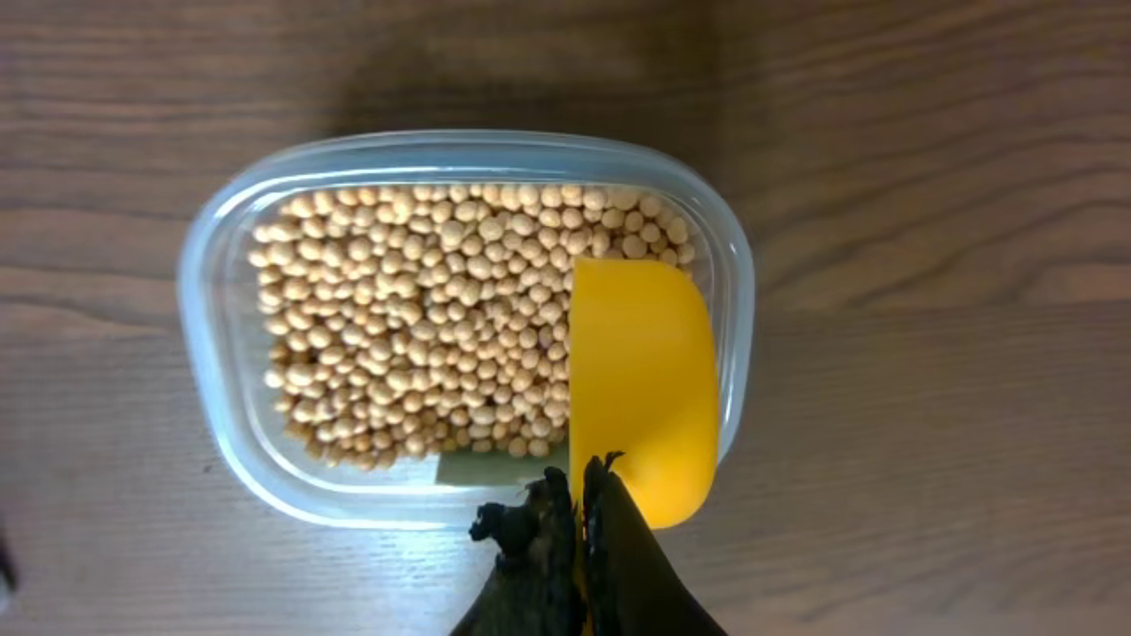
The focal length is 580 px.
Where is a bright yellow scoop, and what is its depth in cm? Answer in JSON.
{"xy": [642, 347], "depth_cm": 11.8}
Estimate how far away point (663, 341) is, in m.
0.119
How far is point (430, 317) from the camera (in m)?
0.183
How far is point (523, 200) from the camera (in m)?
0.176
